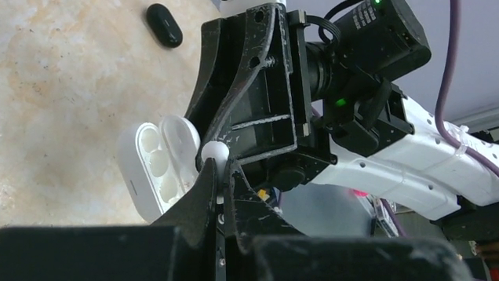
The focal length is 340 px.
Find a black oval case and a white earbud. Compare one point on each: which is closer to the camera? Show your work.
Black oval case: at (164, 24), depth ≈ 47.5 cm
White earbud: at (216, 151), depth ≈ 15.1 cm
Compare the depths: 15.1 < 47.5
Answer: white earbud
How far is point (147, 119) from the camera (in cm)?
42.3
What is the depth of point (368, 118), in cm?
31.2
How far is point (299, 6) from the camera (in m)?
0.639
